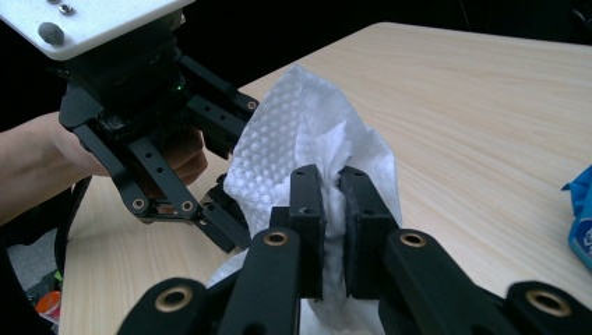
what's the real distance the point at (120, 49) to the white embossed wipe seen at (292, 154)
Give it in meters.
0.091 m.
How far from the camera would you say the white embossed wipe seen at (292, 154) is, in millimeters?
128 mm.
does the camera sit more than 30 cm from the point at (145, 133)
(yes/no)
No.
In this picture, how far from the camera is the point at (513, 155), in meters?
0.256 m.
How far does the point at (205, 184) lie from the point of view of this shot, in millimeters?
337 mm.
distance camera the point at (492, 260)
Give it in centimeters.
19.4 cm.
